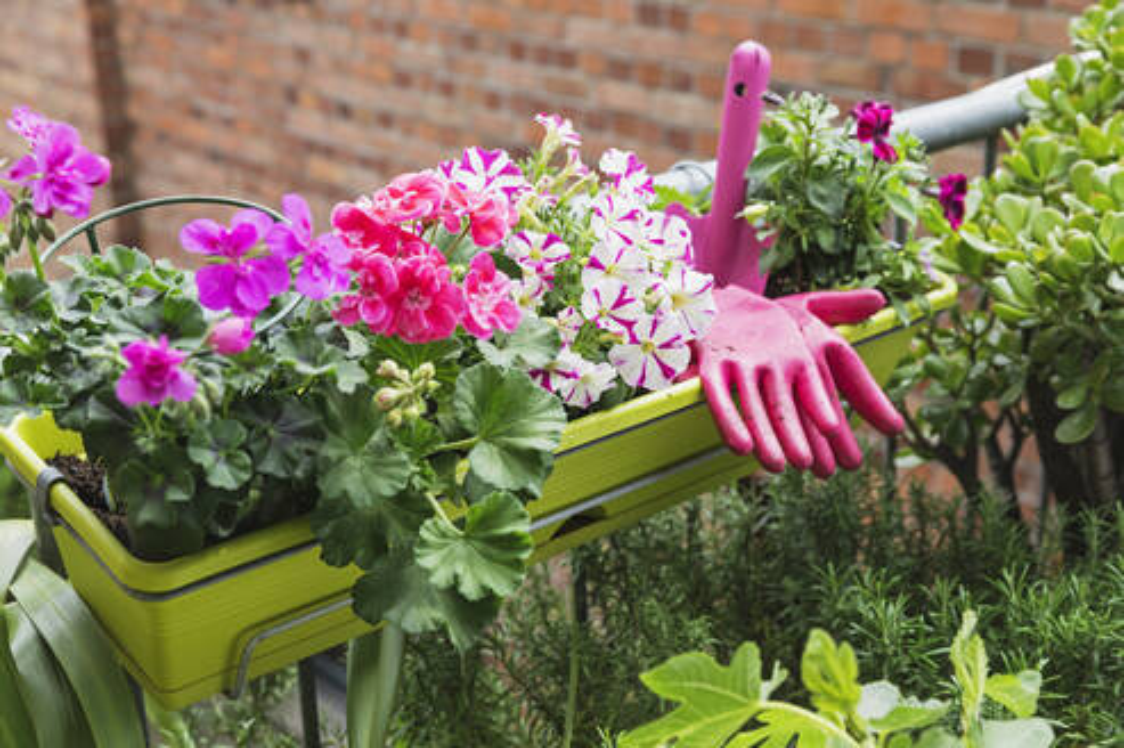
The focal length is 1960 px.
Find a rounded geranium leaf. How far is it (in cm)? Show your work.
Position in the image: (509, 425)
Edge pixels: (479, 363), (539, 489)
Apparent size = √((539 - 479)² + (489 - 363)²) = 140 px
Actual size ≈ 9.2 cm
Depth = focal length × actual size / apparent size = 1960 × 9.2 / 140 = 128.8 cm
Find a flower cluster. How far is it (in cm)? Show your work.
Position in the image: (607, 274)
Edge pixels: (559, 117), (639, 388)
Apparent size = √((639 - 559)² + (388 - 117)²) = 283 px
Actual size ≈ 20.7 cm
Depth = focal length × actual size / apparent size = 1960 × 20.7 / 283 = 143.4 cm
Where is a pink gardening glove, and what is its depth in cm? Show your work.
Position in the image: (789, 377)
Edge pixels: (721, 290), (858, 464)
Apparent size = √((858 - 721)² + (464 - 290)²) = 221 px
Actual size ≈ 17.1 cm
Depth = focal length × actual size / apparent size = 1960 × 17.1 / 221 = 151.7 cm
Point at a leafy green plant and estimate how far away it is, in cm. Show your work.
Position in the image: (835, 204)
Edge pixels: (771, 112), (901, 299)
Apparent size = √((901 - 771)² + (299 - 112)²) = 228 px
Actual size ≈ 19.6 cm
Depth = focal length × actual size / apparent size = 1960 × 19.6 / 228 = 168.5 cm
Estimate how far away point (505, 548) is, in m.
1.25
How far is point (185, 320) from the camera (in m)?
1.21
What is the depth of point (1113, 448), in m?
1.97
